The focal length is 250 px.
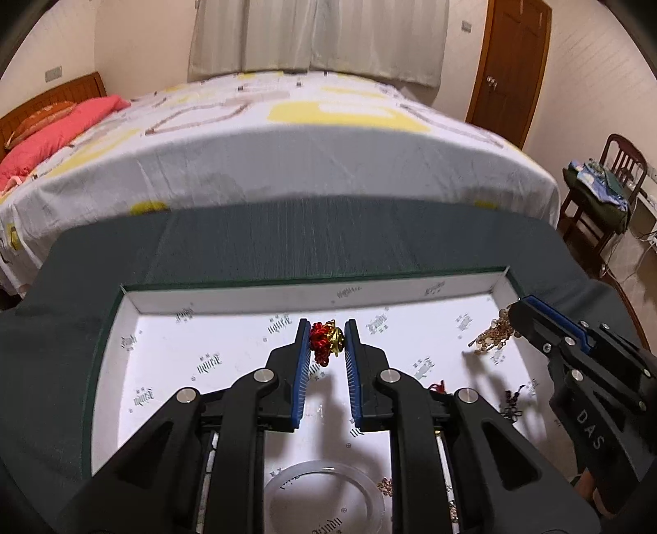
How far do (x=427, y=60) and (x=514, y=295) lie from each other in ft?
6.013

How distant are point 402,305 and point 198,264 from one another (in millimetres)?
200

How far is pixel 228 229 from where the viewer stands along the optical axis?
0.917 feet

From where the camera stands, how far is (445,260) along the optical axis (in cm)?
26.4

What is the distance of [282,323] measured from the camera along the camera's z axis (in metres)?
0.179

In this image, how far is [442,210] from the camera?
341 mm

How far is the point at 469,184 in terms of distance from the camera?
36.3 centimetres

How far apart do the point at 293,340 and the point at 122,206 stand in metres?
0.368

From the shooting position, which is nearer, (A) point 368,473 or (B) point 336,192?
(A) point 368,473

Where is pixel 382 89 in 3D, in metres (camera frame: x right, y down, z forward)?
(0.244, -0.796, 0.923)

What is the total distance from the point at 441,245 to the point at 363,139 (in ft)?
0.576

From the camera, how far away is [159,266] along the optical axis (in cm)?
22.8

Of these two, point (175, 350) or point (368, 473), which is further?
point (175, 350)

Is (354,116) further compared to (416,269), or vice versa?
(354,116)

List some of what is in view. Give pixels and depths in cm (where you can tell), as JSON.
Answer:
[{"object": "dark green cloth-covered table", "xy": [329, 238], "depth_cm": 27.8}, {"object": "wooden chair", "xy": [607, 149]}, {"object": "clear plastic ring", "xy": [325, 497]}, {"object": "shallow white cardboard box", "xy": [288, 294], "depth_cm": 17.4}]

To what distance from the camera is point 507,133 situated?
5.483 feet

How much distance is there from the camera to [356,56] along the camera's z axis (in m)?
1.171

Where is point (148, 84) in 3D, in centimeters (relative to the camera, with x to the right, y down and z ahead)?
(-126.3, -127.1, 108.1)
